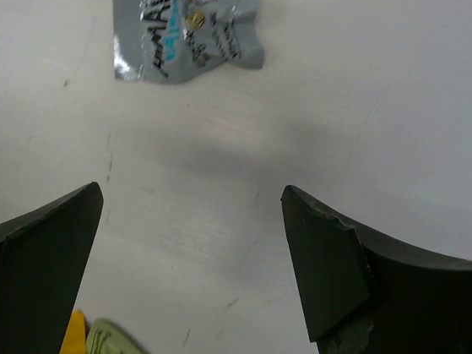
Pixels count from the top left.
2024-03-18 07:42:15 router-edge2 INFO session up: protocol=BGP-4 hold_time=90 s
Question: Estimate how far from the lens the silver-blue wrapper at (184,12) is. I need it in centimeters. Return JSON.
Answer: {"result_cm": 20.9}

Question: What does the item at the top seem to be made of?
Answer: It seems to be made of thin foil or shiny plastic film.

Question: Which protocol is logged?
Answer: BGP-4

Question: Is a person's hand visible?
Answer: No, no hand is visible.

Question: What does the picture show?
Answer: A silvery wrapper with blue markings lies on a pale surface between two dark gripper fingers, with part of a yellow item and a green item at the bottom left.

